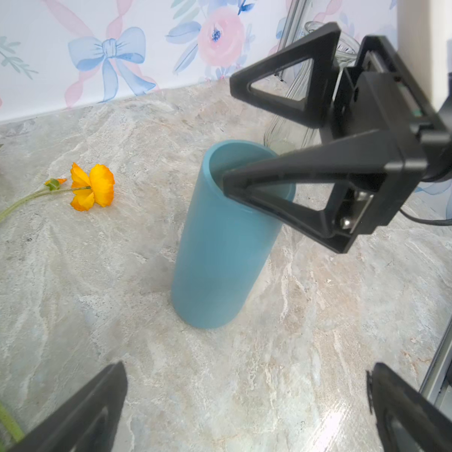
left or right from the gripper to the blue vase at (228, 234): left
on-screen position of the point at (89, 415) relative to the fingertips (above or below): below
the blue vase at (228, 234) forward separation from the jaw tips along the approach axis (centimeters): 10.5
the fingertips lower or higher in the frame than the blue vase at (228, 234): lower
